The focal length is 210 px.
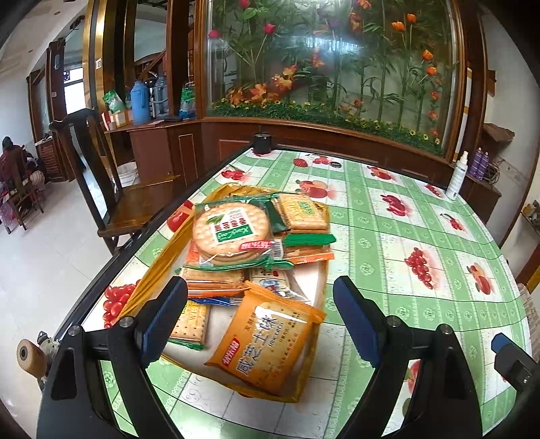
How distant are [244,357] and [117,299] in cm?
17.9

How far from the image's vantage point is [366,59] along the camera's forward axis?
866mm

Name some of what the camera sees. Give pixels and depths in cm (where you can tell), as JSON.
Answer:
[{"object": "round cracker pack", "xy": [231, 233], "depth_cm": 18.8}, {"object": "orange cheese-biscuit packet", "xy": [270, 341], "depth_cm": 15.8}, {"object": "wooden chair", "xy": [135, 203], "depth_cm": 89.4}, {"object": "white spray bottle", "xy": [456, 176]}, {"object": "yellow tray", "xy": [149, 287], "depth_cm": 20.2}]

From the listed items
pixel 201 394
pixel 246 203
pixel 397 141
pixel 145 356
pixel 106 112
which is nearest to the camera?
pixel 145 356

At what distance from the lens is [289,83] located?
106.1 centimetres

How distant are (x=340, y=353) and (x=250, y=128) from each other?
132.6 centimetres

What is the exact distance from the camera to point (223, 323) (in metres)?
0.20

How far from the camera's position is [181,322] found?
184mm

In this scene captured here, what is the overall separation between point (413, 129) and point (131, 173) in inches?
87.61

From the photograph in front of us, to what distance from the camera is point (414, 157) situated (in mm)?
1050

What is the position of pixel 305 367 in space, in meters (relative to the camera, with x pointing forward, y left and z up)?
(0.145, -0.040, -0.126)

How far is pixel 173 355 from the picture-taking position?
0.17 metres

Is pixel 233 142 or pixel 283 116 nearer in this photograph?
pixel 283 116

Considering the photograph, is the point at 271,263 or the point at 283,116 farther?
the point at 283,116

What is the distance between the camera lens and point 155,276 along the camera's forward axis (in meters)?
0.21

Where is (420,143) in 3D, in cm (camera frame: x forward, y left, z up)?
(101.6, -107.5, 52.5)

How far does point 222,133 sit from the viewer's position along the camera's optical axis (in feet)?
4.36

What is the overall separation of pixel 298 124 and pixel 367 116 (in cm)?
46.9
